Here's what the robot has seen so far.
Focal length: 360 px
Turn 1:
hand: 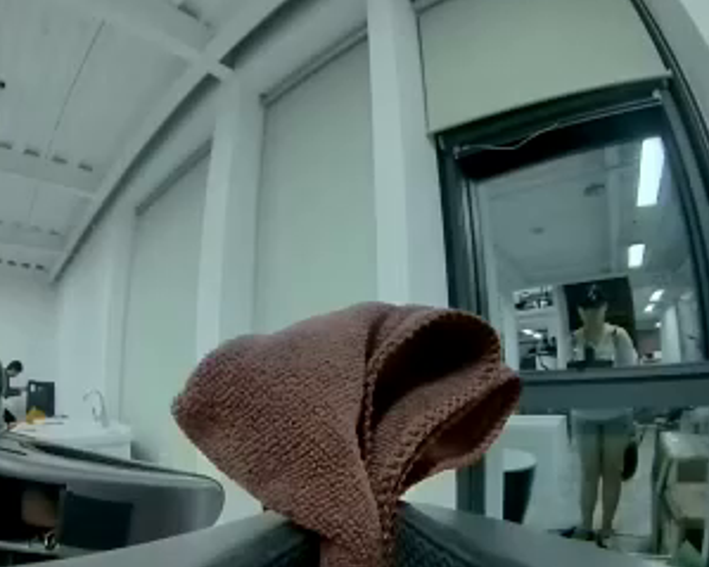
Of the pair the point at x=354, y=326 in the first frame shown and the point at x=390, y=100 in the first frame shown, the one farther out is the point at x=390, y=100 in the first frame shown.
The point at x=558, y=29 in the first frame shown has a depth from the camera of 91 centimeters.
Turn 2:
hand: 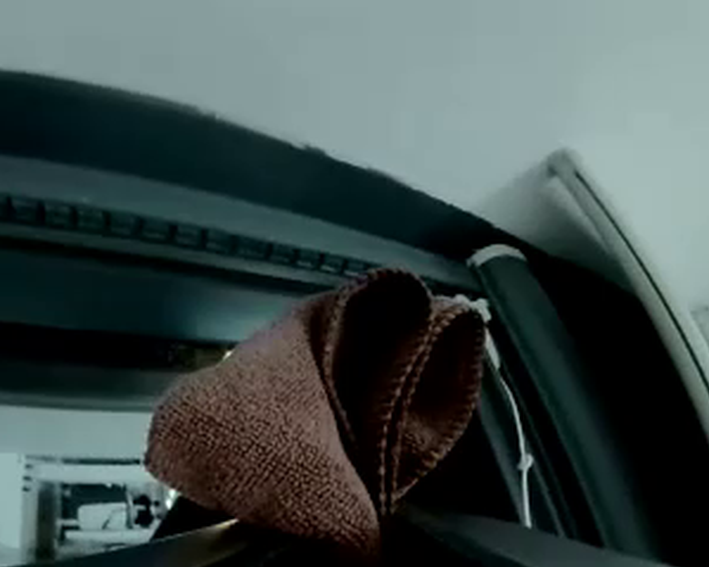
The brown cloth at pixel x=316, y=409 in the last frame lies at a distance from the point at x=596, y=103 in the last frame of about 24 centimeters.
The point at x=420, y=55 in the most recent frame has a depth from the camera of 16 centimeters.
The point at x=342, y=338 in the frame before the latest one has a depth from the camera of 10 centimeters.
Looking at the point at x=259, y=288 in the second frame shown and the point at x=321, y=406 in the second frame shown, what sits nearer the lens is the point at x=321, y=406 in the second frame shown.
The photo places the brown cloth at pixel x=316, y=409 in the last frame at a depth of 9 centimeters.
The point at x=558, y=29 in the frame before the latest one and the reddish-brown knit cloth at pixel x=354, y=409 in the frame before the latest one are 131 centimeters apart.
